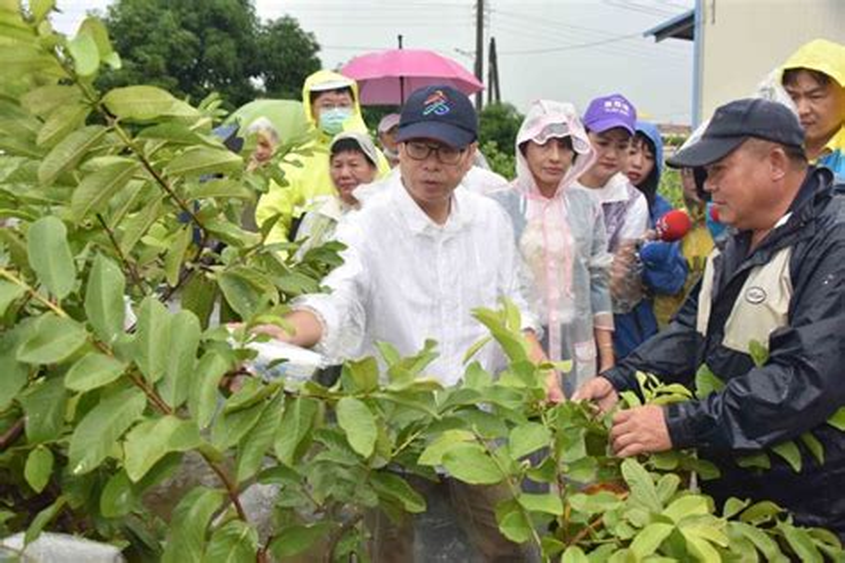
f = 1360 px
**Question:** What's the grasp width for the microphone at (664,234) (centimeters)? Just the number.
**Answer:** 7.5

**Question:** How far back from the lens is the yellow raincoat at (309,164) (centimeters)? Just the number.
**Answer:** 454.1

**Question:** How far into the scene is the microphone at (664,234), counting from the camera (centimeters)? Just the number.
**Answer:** 429.8

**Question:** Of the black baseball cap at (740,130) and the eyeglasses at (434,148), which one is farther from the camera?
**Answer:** eyeglasses

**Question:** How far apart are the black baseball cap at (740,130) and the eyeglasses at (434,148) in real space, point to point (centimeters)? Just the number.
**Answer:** 79.5

